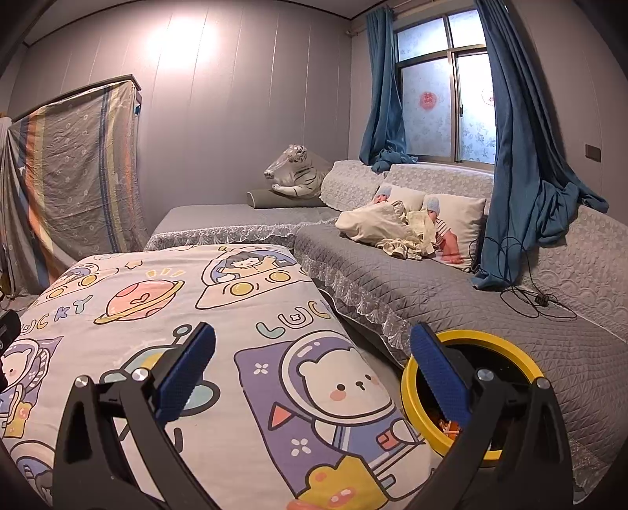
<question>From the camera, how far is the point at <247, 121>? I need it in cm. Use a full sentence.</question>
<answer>The z-distance from the camera to the point at <247, 121> is 203 cm.</answer>
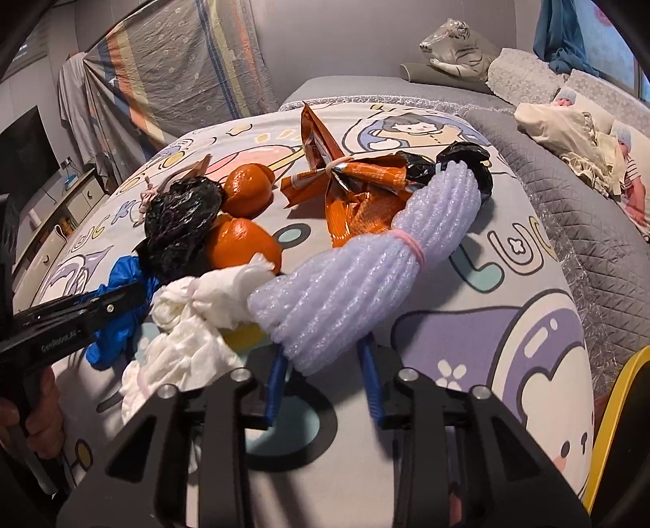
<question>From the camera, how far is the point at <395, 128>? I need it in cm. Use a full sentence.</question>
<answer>The z-distance from the camera to the point at <395, 128> is 31 cm.</answer>
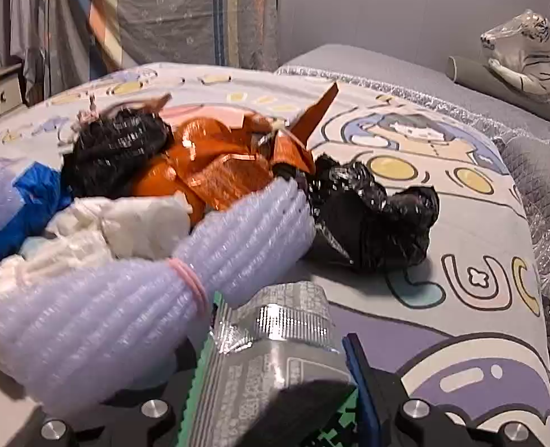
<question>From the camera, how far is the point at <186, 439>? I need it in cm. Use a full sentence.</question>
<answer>The z-distance from the camera to the point at <186, 439> is 7 cm.</answer>
